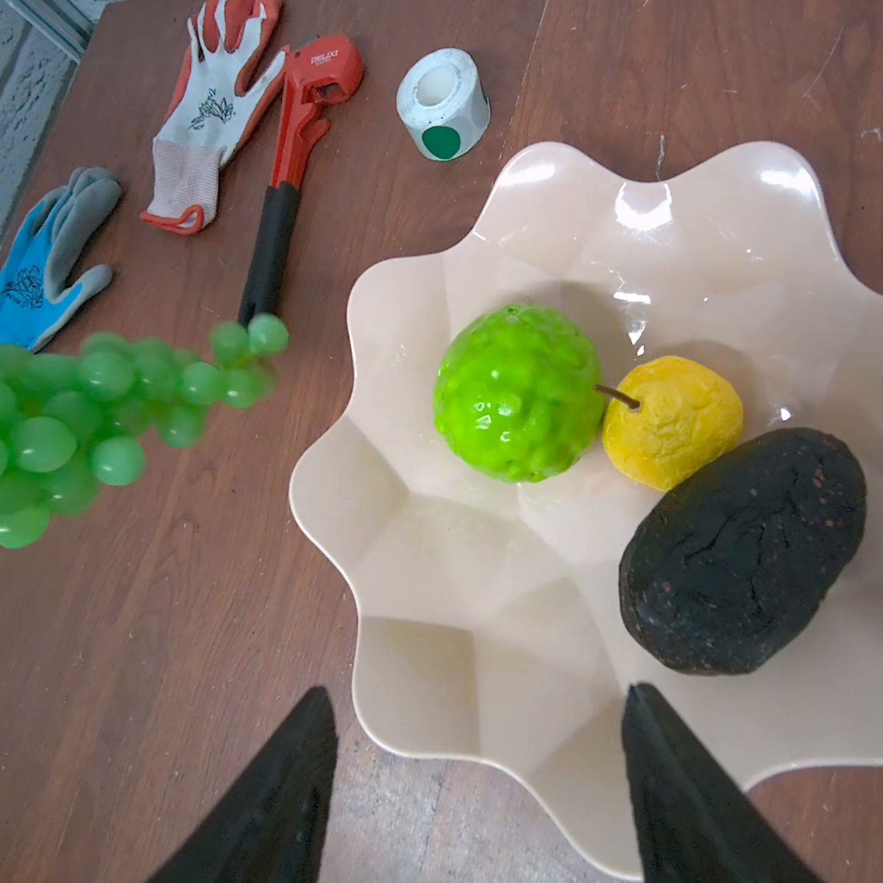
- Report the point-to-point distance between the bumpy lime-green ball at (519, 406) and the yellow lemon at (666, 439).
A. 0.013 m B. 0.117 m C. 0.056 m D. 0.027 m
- C. 0.056 m
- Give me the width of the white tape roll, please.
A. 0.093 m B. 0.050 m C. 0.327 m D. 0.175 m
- B. 0.050 m
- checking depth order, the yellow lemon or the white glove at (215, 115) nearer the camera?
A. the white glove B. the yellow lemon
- B. the yellow lemon
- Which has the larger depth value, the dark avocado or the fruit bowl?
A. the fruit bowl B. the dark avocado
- A. the fruit bowl
